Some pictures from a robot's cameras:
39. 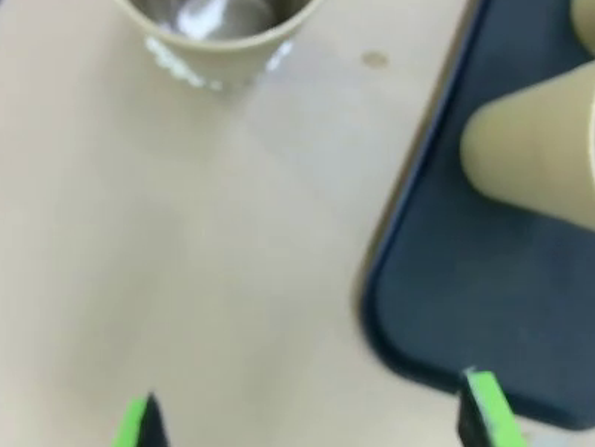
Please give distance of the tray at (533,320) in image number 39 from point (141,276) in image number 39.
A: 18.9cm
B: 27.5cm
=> B
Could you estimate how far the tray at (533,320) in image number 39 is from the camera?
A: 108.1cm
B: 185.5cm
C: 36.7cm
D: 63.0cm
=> C
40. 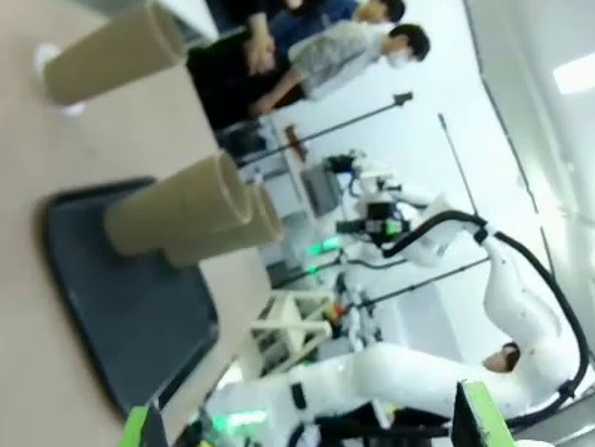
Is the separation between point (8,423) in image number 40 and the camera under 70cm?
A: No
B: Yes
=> B
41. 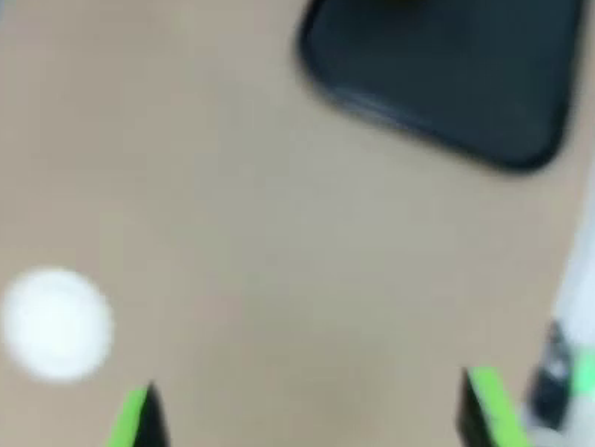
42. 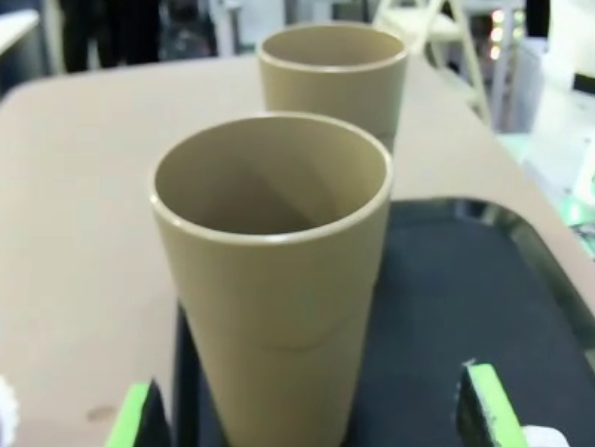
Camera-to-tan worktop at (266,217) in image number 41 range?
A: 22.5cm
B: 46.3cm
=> B
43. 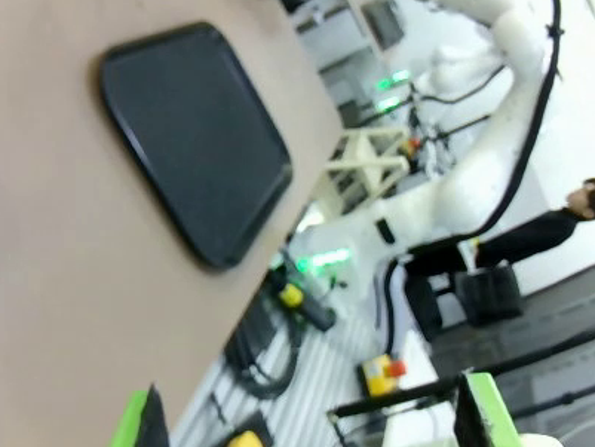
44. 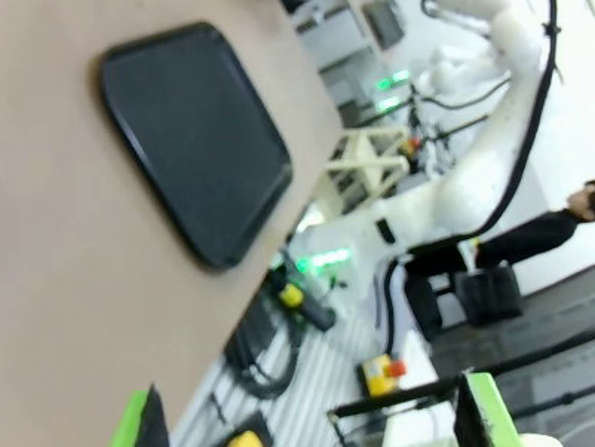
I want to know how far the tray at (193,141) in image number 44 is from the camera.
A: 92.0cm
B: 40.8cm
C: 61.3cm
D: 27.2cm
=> C
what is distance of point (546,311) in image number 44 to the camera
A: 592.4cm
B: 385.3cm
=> B
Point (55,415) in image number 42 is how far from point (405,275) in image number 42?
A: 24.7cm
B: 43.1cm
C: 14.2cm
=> A
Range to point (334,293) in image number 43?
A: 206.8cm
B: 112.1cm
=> B
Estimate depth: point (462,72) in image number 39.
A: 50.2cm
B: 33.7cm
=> B
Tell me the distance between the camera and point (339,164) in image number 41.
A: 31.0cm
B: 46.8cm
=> B
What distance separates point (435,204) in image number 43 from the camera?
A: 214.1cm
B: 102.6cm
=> B
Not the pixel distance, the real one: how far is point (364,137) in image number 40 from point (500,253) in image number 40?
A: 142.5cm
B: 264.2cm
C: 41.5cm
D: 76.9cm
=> B
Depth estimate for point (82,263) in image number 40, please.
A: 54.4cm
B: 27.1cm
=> A
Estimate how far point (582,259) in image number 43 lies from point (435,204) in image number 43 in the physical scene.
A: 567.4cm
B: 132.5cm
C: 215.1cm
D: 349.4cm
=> D
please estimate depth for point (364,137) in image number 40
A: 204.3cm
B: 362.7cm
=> B
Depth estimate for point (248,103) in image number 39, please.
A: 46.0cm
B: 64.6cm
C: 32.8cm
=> C
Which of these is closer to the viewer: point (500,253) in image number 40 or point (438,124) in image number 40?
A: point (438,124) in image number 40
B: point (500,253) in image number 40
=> B
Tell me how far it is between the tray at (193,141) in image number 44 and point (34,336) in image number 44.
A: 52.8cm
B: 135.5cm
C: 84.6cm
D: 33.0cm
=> D
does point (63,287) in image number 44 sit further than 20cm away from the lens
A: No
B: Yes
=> B
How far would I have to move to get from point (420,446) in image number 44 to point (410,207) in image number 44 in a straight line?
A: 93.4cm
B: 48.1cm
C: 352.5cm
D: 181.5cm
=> B
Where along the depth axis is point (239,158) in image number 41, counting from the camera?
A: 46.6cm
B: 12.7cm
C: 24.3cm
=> A
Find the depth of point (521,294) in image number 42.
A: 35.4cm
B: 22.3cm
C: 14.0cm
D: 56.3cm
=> A
